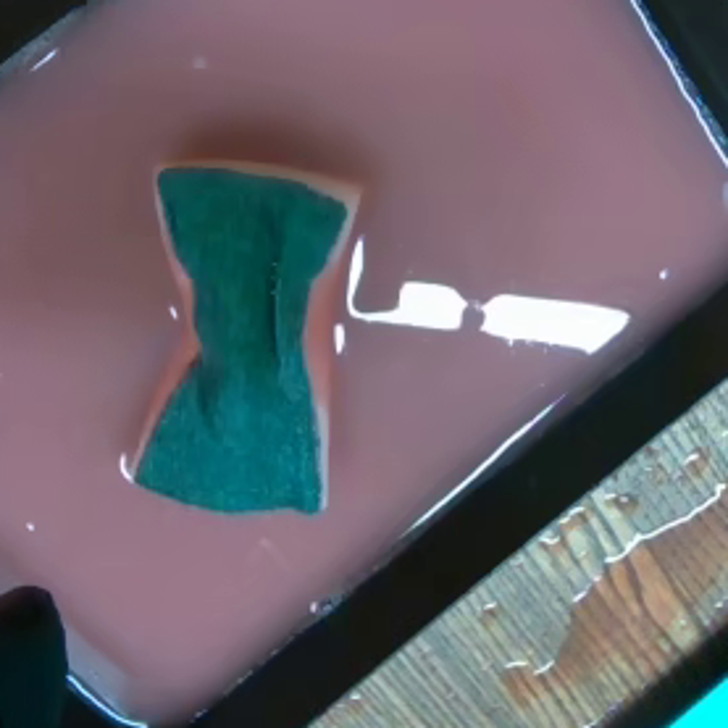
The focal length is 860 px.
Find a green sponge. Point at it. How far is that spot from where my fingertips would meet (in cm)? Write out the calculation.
Where the fingertips would meet: at (469, 636), depth ≈ 9.5 cm
Green sponge: at (256, 227), depth ≈ 21.0 cm
Ahead = object depth − fingertip depth = 21.0 − 9.5 = 11.5 cm
Right of the fingertips ≈ -5.4 cm
Down from the fingertips ≈ -6.0 cm
Straight-line distance = √(ahead² + right² + down²) = √(11.5² + (-5.4)² + (-6.0)²) = 14.1 cm
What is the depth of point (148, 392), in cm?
23.8
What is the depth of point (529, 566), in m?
0.286
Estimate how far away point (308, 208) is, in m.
0.212
